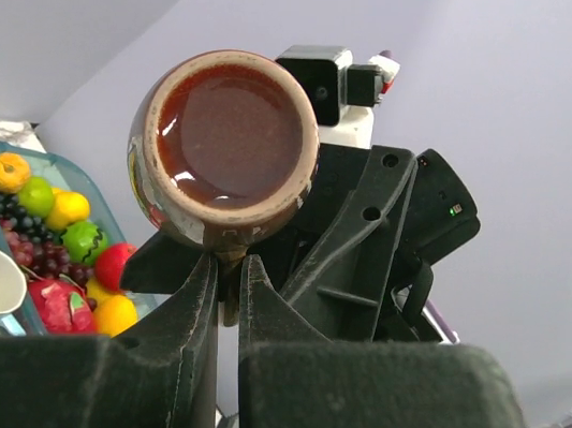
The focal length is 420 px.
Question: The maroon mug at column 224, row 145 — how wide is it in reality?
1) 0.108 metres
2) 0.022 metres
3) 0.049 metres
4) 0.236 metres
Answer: 3

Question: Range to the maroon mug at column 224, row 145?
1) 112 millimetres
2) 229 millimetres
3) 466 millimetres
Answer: 1

